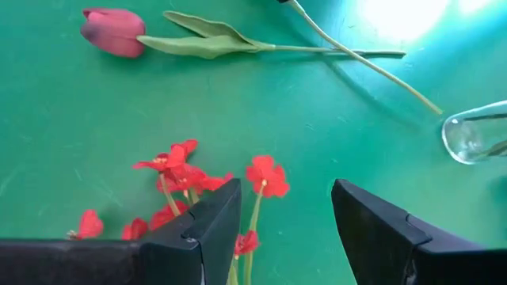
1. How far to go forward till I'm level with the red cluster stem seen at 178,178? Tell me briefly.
Estimated 3.1 inches.
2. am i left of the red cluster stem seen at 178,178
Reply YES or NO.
NO
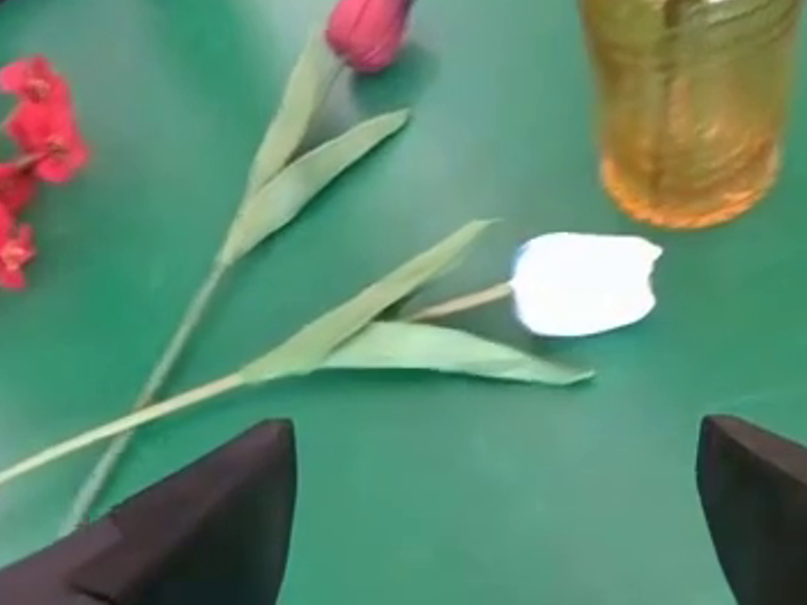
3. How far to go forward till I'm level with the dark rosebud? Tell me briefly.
Estimated 10.6 inches.
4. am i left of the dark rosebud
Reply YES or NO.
NO
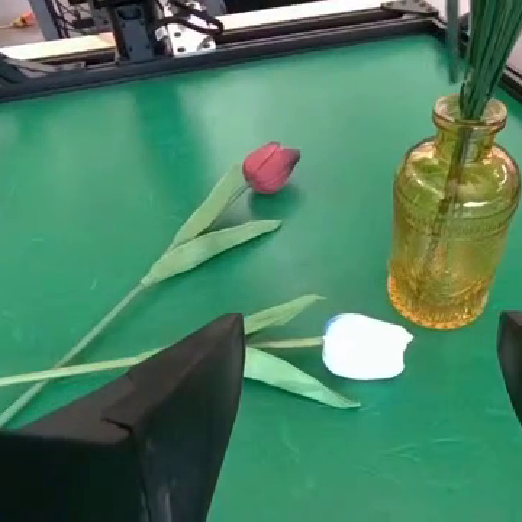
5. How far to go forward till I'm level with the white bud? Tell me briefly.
Estimated 4.9 inches.
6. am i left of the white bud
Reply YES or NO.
YES
